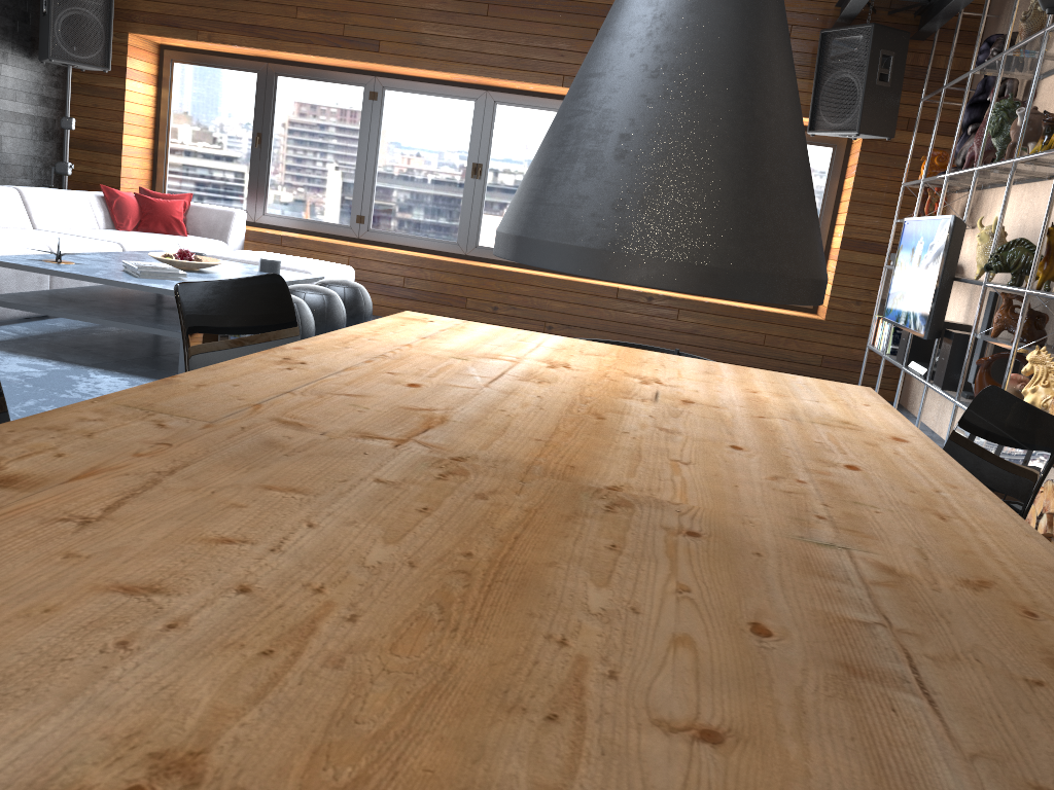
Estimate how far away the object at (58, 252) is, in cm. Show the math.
Endpoints: (59, 238), (74, 264)
Actual size ≈ 15.1 cm
Size in pixels = √((74 - 59)² + (264 - 238)²) = 30 px
Focal length ≈ 910 px
Distance = focal length · actual size / size in pixels = 910 · 15.1 / 30 = 458.0 cm
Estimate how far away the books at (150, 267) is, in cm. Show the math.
Endpoints: (124, 267), (184, 271)
Actual size ≈ 30.3 cm
Size in pixels = √((184 - 124)² + (271 - 267)²) = 60 px
Distance = focal length · actual size / size in pixels = 910 · 30.3 / 60 = 459.6 cm
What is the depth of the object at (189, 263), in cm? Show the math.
Endpoints: (152, 257), (220, 260)
Actual size ≈ 38.2 cm
Size in pixels = √((220 - 152)² + (260 - 257)²) = 68 px
Distance = focal length · actual size / size in pixels = 910 · 38.2 / 68 = 511.2 cm
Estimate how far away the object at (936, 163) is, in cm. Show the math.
Endpoints: (921, 158), (949, 158)
Actual size ≈ 18.3 cm
Size in pixels = 949 - 921 = 28 px
Distance = focal length · actual size / size in pixels = 910 · 18.3 / 28 = 594.8 cm
